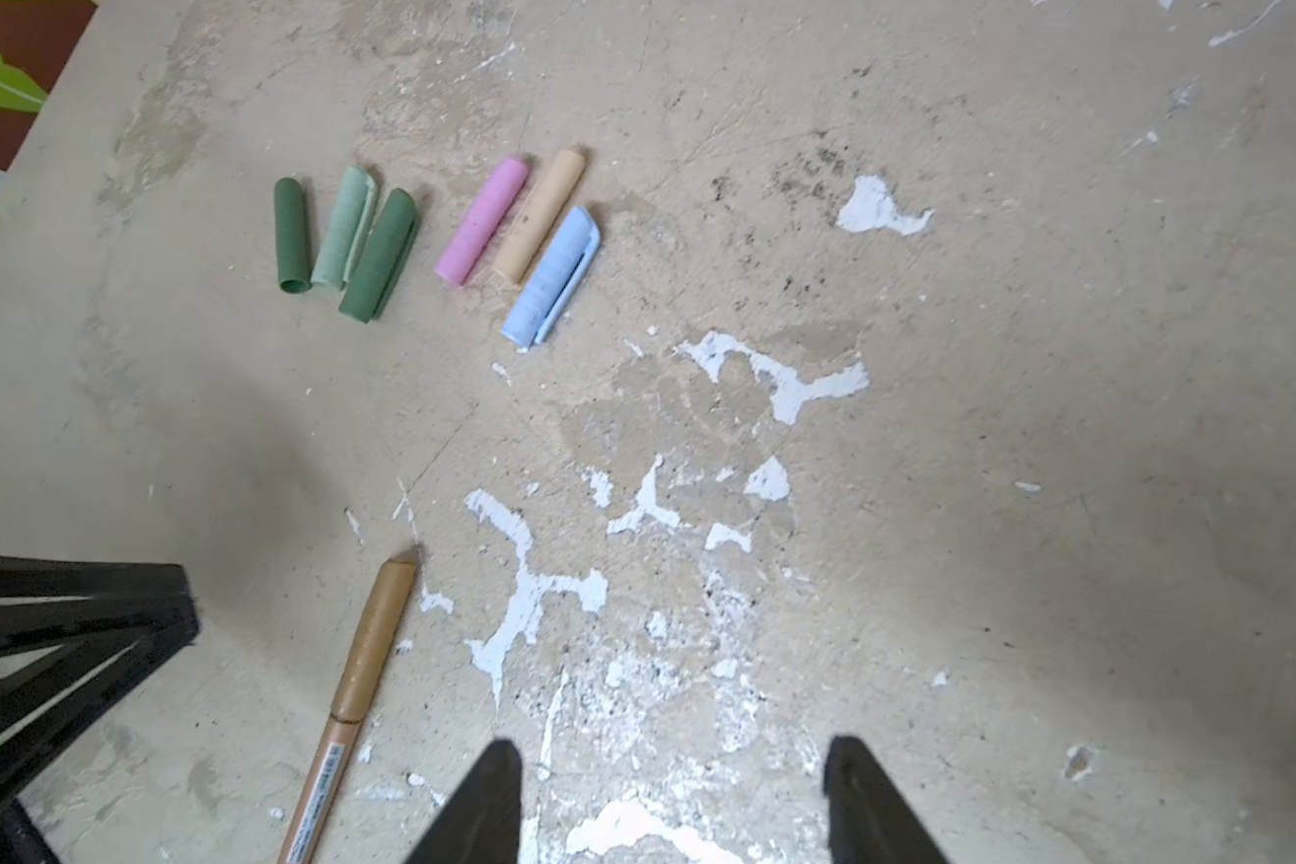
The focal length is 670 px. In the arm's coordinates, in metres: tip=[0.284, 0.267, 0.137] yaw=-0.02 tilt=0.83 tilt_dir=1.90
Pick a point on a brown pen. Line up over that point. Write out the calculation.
Brown pen: pixel (383, 611)
Going straight down, the gripper lands at: (803, 693)
Gap right in the picture ≈ -0.157 m
Gap up in the picture ≈ 0.026 m
Picture right, in the arm's axes = (cos(yaw), sin(yaw)) = (cos(-0.02), sin(-0.02)) = (1.000, -0.020)
Picture up, in the arm's axes = (-sin(yaw), cos(yaw)) = (0.020, 1.000)
Move = gap right × picture right + gap up × picture up = -0.157 × (1.000, -0.020) + 0.026 × (0.020, 1.000) = (-0.156, 0.029) m
New position = tip + move = (0.284, 0.267) + (-0.156, 0.029) = (0.128, 0.296) m
Distance to move = √((-0.156)² + 0.029²) = 0.159 m
Lined up to begin with (within 0.02 m)? 0.159 ≥ 0.02, so no
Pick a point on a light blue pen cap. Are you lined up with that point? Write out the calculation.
Light blue pen cap: pixel (573, 245)
Going straight down, the gripper lands at: (803, 693)
Gap right in the picture ≈ -0.077 m
Gap up in the picture ≈ 0.155 m
Picture right, in the arm's axes = (cos(yaw), sin(yaw)) = (cos(-0.02), sin(-0.02)) = (1.000, -0.020)
Picture up, in the arm's axes = (-sin(yaw), cos(yaw)) = (0.020, 1.000)
Move = gap right × picture right + gap up × picture up = -0.077 × (1.000, -0.020) + 0.155 × (0.020, 1.000) = (-0.074, 0.157) m
New position = tip + move = (0.284, 0.267) + (-0.074, 0.157) = (0.210, 0.424) m
Distance to move = √((-0.074)² + 0.157²) = 0.174 m
Lined up (within 0.02 m)? 0.174 ≥ 0.02, so no
